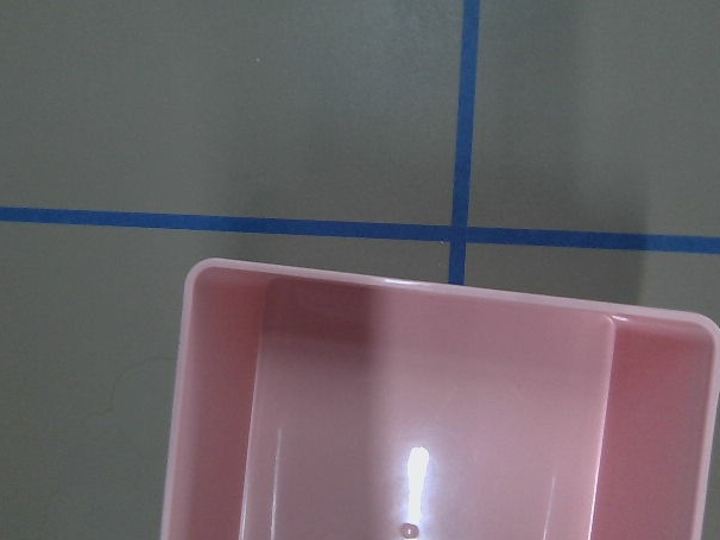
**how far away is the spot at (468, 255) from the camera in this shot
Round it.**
The spot at (468, 255) sits about 35cm away.

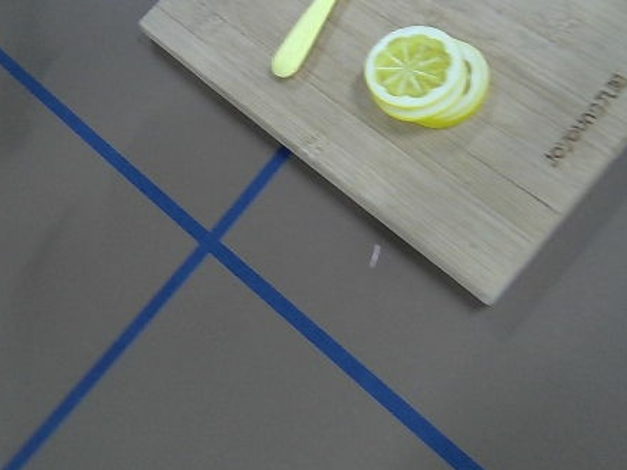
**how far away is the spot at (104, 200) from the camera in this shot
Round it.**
The spot at (104, 200) sits about 47cm away.

